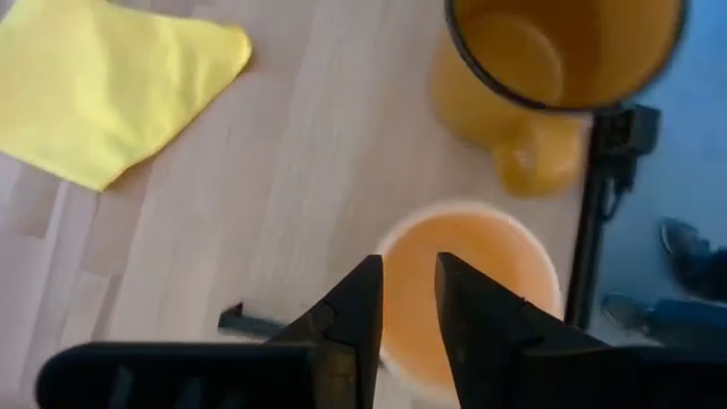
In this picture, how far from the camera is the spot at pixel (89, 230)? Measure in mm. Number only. 397
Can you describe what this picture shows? A black gripper is over a light wooden surface with a yellow cloth, a yellow-orange mug with a dark rim, and a round pale-orange dish.
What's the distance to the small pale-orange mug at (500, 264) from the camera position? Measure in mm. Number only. 184
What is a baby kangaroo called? A joey.
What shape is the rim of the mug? The rim of the mug is round.
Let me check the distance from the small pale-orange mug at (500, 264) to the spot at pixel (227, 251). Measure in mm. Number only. 306
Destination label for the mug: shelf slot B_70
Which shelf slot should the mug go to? The mug should go to shelf slot B_70.
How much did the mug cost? I can't tell from the photo what the mug cost.
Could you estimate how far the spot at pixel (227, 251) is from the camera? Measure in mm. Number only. 398
